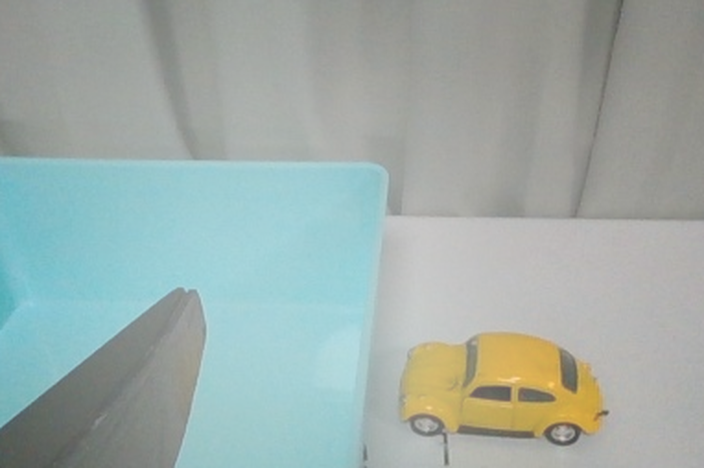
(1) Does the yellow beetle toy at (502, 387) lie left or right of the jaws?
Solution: right
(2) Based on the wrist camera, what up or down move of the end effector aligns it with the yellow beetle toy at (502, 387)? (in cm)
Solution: down: 21.9 cm
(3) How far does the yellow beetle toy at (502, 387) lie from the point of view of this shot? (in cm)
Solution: 36.4 cm
